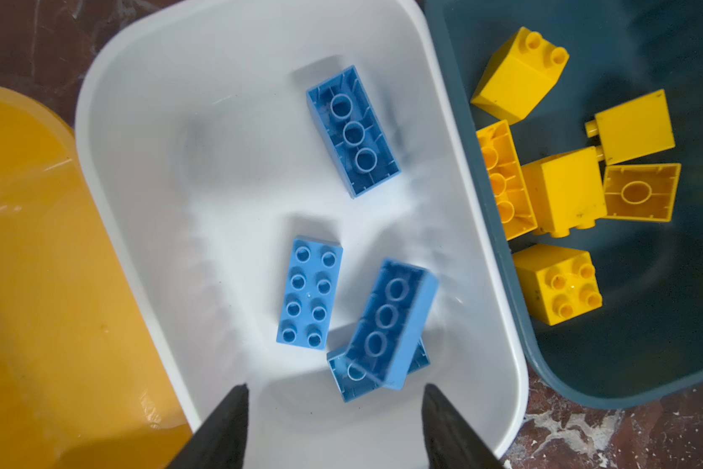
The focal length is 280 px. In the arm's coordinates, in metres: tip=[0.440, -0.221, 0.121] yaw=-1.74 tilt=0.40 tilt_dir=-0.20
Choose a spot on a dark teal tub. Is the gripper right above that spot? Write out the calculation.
Dark teal tub: at (643, 41)
Spot straight below the gripper: (329, 317)
Offset right in the image ≈ 0.198 m
Offset up in the image ≈ 0.162 m
Image right, in the arm's axes = (cos(yaw), sin(yaw)) = (cos(-1.74), sin(-1.74)) = (-0.168, -0.986)
Image up, in the arm's axes = (-sin(yaw), cos(yaw)) = (0.986, -0.168)
Move = offset right × image right + offset up × image up = 0.198 × (-0.168, -0.986) + 0.162 × (0.986, -0.168) = (0.126, -0.222) m
New position = tip + move = (0.440, -0.221) + (0.126, -0.222) = (0.566, -0.443) m
Distance to move = √(0.126² + (-0.222)²) = 0.255 m
Lined up (within 0.02 m)? 0.255 ≥ 0.02, so no
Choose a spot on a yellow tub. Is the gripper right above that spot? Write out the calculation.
Yellow tub: at (57, 414)
Spot straight below the gripper: (329, 317)
Offset right in the image ≈ -0.197 m
Offset up in the image ≈ -0.072 m
Image right, in the arm's axes = (cos(yaw), sin(yaw)) = (cos(-1.74), sin(-1.74)) = (-0.168, -0.986)
Image up, in the arm's axes = (-sin(yaw), cos(yaw)) = (0.986, -0.168)
Move = offset right × image right + offset up × image up = -0.197 × (-0.168, -0.986) + (-0.072) × (0.986, -0.168) = (-0.038, 0.206) m
New position = tip + move = (0.440, -0.221) + (-0.038, 0.206) = (0.402, -0.015) m
Distance to move = √((-0.038)² + 0.206²) = 0.209 m
Lined up (within 0.02 m)? 0.209 ≥ 0.02, so no
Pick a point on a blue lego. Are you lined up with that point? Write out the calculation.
Blue lego: at (340, 106)
Spot straight below the gripper: (329, 317)
Offset right in the image ≈ 0.007 m
Offset up in the image ≈ 0.121 m
Image right, in the arm's axes = (cos(yaw), sin(yaw)) = (cos(-1.74), sin(-1.74)) = (-0.168, -0.986)
Image up, in the arm's axes = (-sin(yaw), cos(yaw)) = (0.986, -0.168)
Move = offset right × image right + offset up × image up = 0.007 × (-0.168, -0.986) + 0.121 × (0.986, -0.168) = (0.118, -0.027) m
New position = tip + move = (0.440, -0.221) + (0.118, -0.027) = (0.558, -0.248) m
Distance to move = √(0.118² + (-0.027)²) = 0.121 m
Lined up (within 0.02 m)? 0.121 ≥ 0.02, so no
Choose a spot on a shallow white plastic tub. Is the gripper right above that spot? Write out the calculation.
Shallow white plastic tub: at (211, 174)
Spot straight below the gripper: (329, 317)
Offset right in the image ≈ -0.077 m
Offset up in the image ≈ 0.086 m
Image right, in the arm's axes = (cos(yaw), sin(yaw)) = (cos(-1.74), sin(-1.74)) = (-0.168, -0.986)
Image up, in the arm's axes = (-sin(yaw), cos(yaw)) = (0.986, -0.168)
Move = offset right × image right + offset up × image up = -0.077 × (-0.168, -0.986) + 0.086 × (0.986, -0.168) = (0.098, 0.061) m
New position = tip + move = (0.440, -0.221) + (0.098, 0.061) = (0.538, -0.160) m
Distance to move = √(0.098² + 0.061²) = 0.115 m
Lined up (within 0.02 m)? 0.115 ≥ 0.02, so no
